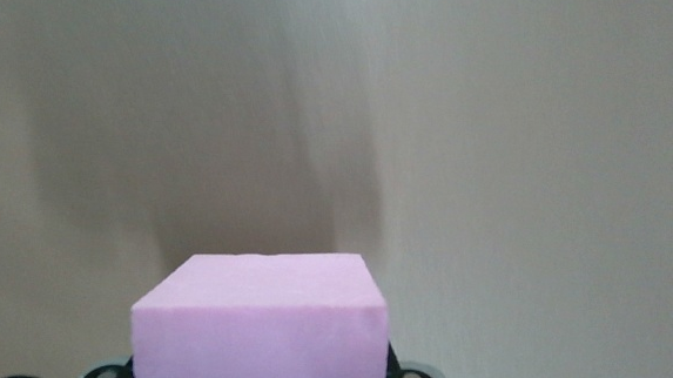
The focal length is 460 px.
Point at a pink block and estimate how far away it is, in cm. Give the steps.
Pixel: (258, 351)
Edges: (134, 353), (385, 353)
Size in the image = 385 − 134 = 251 px
Actual size ≈ 6.1 cm
Distance from the camera = focal length × actual size / size in the image = 460 × 6.1 / 251 = 11.2 cm
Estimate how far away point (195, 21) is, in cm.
19.6
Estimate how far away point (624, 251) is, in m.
0.20
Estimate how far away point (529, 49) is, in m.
0.20
